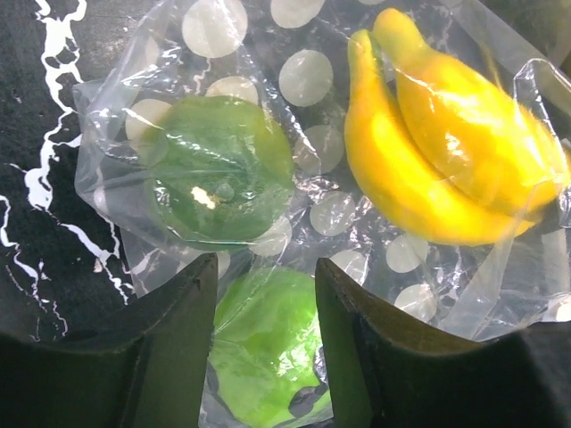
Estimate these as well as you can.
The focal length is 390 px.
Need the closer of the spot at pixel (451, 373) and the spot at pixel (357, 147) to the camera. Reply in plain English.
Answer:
In the depth comparison of the spot at pixel (451, 373) and the spot at pixel (357, 147), the closer one is the spot at pixel (451, 373).
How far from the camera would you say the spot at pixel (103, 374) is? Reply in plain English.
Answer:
In camera coordinates, the spot at pixel (103, 374) has a depth of 4.8 cm.
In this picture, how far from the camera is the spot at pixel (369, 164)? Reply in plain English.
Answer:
The distance from the camera to the spot at pixel (369, 164) is 16.1 cm.
